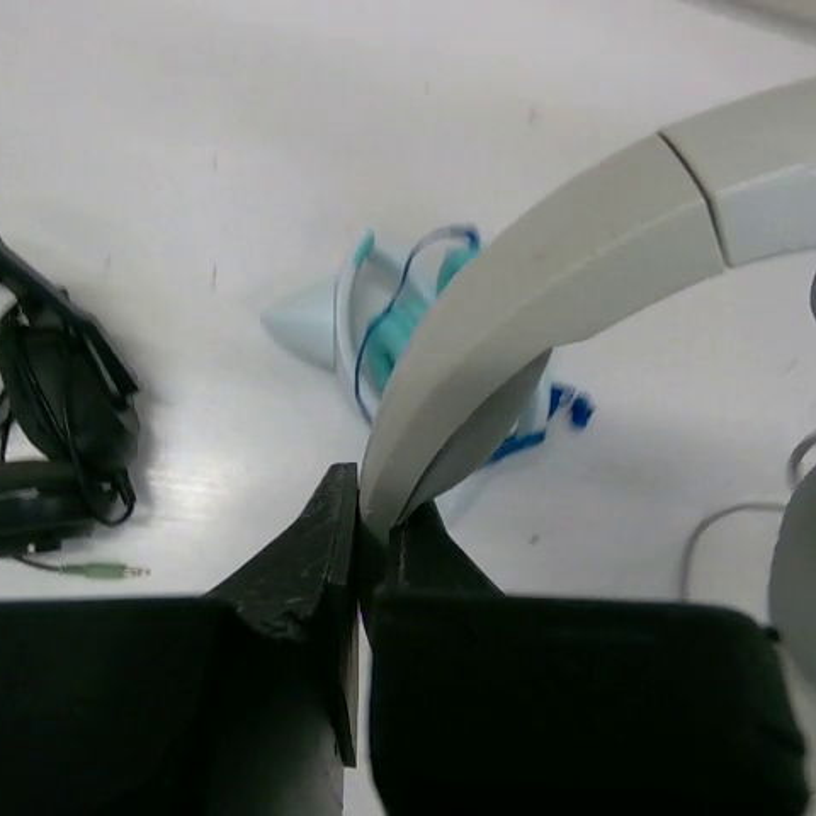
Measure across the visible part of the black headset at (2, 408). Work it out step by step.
Actual span ≈ 15.5 cm
Endpoints: (2, 242), (2, 556)
Apparent span = 556 − 242 = 314 px
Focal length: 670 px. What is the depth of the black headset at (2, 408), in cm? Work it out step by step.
Distance from the camera = focal length × actual span / apparent span = 670 × 15.5 / 314 = 33.1 cm
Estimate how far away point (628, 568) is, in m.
0.463
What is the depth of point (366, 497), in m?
0.111
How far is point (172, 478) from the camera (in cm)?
40.3
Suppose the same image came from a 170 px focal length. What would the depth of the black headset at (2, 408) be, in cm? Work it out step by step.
Distance from the camera = focal length × actual span / apparent span = 170 × 15.5 / 314 = 8.4 cm
